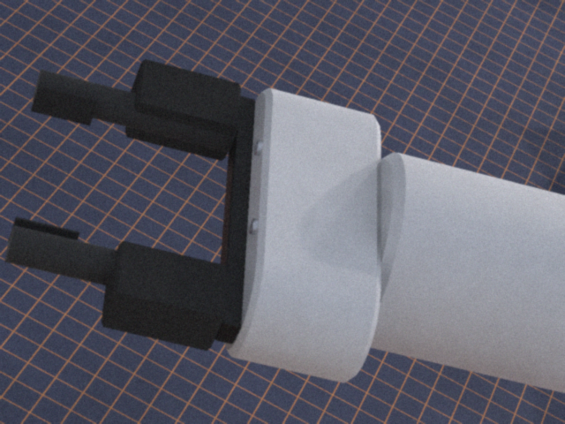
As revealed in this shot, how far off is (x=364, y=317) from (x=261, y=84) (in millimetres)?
368

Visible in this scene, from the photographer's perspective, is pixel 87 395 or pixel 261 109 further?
pixel 87 395

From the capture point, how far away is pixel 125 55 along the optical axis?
92.9 centimetres

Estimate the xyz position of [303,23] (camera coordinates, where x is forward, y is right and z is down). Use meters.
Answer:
(1.012, 0.010, -0.094)

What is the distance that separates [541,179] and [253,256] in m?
0.401

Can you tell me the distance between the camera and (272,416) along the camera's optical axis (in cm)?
77.2

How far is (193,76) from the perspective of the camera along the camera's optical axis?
2.152 feet

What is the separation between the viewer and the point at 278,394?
0.783 metres

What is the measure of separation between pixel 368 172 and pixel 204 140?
5.5cm

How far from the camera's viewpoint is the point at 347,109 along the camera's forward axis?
656mm

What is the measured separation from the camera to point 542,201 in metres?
0.635

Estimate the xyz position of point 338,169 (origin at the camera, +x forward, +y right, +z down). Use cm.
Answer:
(63.3, 1.7, -1.3)

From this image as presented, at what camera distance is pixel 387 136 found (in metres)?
0.959

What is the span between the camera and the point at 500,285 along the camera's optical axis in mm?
618

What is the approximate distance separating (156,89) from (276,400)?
0.585ft

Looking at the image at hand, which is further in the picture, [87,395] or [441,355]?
[87,395]

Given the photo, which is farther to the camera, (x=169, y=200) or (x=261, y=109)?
(x=169, y=200)

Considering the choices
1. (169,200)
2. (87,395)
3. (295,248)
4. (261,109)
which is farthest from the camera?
(169,200)

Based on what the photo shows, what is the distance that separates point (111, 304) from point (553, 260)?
137mm

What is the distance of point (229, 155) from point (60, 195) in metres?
0.194

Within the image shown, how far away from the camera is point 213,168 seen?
0.885m

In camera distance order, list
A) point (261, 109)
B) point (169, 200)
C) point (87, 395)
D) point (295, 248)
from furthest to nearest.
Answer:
point (169, 200) → point (87, 395) → point (261, 109) → point (295, 248)

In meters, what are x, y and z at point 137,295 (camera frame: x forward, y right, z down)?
(0.586, -0.042, 0.024)
